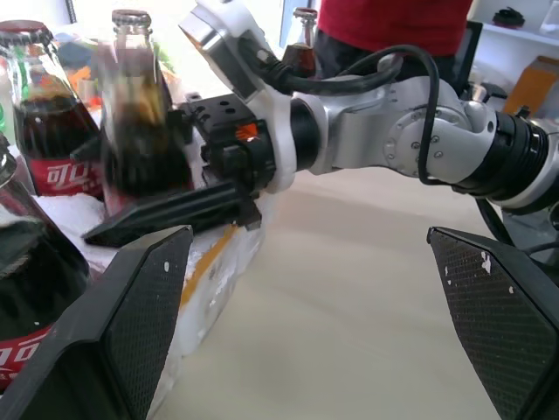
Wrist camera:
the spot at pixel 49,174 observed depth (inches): 8
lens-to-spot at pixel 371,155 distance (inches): 9
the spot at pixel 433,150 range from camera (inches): 8
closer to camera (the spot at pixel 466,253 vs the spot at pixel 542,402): spot at pixel 542,402
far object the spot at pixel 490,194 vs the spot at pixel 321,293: spot at pixel 321,293
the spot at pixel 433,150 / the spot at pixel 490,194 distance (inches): 3
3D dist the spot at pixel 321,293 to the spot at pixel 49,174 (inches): 9
